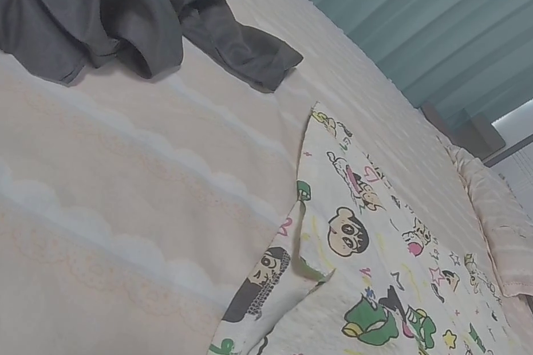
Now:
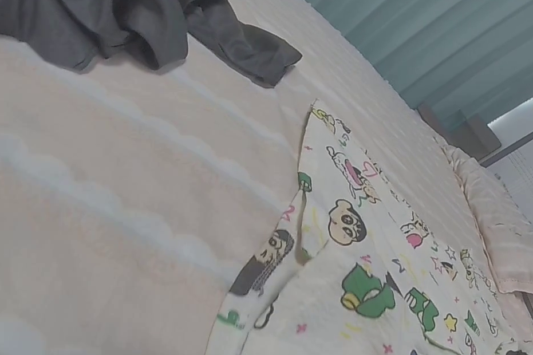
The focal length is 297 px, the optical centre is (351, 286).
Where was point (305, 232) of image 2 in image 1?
[304, 241]
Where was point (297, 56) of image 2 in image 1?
[298, 58]
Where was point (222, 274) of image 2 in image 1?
[217, 300]
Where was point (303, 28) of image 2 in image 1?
[304, 28]
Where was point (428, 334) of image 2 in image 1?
[428, 352]
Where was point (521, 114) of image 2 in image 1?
[526, 113]
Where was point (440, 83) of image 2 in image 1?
[444, 82]
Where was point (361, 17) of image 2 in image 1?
[363, 16]
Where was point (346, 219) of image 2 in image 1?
[346, 229]
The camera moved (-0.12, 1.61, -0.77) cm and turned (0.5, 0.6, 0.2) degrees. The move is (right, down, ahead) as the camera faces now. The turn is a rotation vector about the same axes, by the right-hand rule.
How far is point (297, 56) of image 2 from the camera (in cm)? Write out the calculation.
In image 1: (298, 58)
Lens distortion: too large to triangulate
Depth by eye ≈ 33.0 cm
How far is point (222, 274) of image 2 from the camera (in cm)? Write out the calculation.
In image 1: (217, 300)
Lens distortion: too large to triangulate
Depth by eye ≈ 15.5 cm
